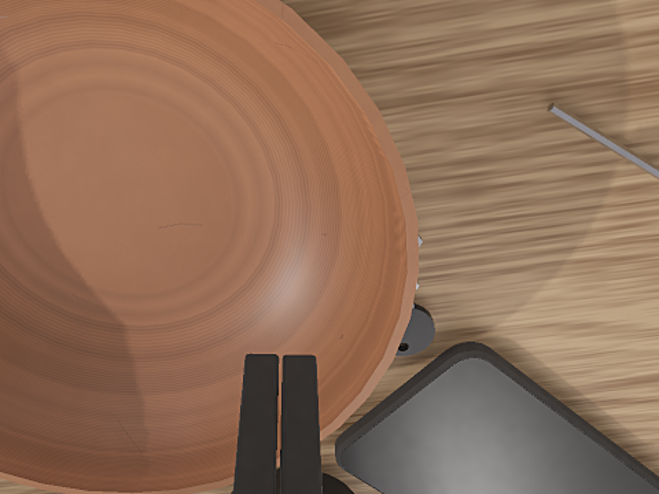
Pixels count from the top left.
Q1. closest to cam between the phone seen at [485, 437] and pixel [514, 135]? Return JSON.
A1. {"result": "pixel [514, 135]"}

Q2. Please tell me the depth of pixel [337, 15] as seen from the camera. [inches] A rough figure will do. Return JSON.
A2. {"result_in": 8}

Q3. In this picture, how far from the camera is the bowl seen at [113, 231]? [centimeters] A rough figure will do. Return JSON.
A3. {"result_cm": 22}

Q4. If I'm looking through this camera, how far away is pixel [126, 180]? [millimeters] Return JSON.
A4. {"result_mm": 211}

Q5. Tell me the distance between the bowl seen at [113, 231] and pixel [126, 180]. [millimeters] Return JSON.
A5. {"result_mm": 19}

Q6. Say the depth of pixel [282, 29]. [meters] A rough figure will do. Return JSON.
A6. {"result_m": 0.16}

